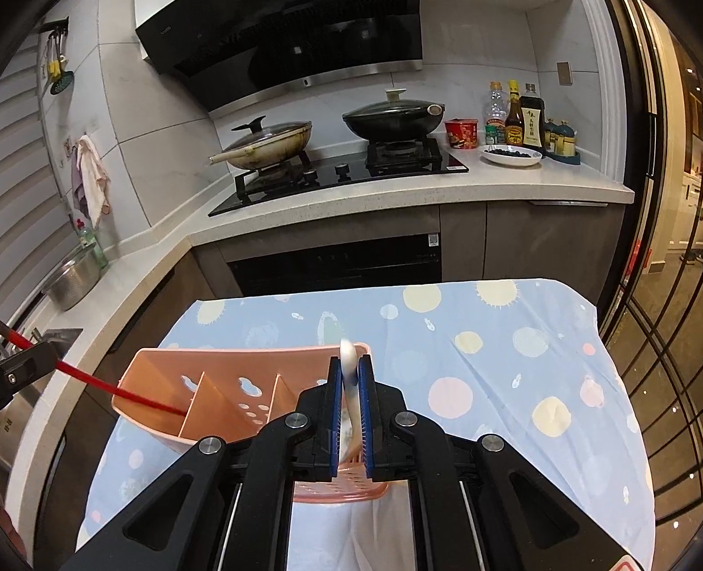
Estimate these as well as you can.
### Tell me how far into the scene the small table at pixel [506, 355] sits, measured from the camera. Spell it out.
Twenty-eight centimetres

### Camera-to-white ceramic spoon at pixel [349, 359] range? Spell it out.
Twelve centimetres

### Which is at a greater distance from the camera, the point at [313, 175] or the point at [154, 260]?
The point at [313, 175]

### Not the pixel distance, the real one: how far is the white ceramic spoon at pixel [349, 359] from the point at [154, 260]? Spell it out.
Seventy-one centimetres

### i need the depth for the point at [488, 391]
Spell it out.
Twenty-five centimetres

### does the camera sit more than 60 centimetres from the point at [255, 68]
Yes

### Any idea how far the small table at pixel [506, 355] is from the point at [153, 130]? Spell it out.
One hundred eleven centimetres

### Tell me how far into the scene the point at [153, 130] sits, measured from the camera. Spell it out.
Sixty-six centimetres

